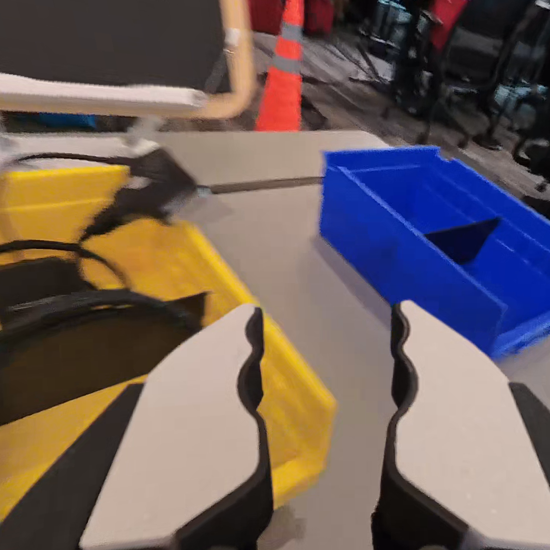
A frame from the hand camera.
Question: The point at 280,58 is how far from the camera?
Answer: 197.2 cm

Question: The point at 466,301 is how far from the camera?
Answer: 35.6 cm

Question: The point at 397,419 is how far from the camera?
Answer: 7.7 cm

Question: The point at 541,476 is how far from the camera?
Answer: 6.0 cm

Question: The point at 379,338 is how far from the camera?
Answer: 41.4 cm

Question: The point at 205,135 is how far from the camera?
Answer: 71.4 cm

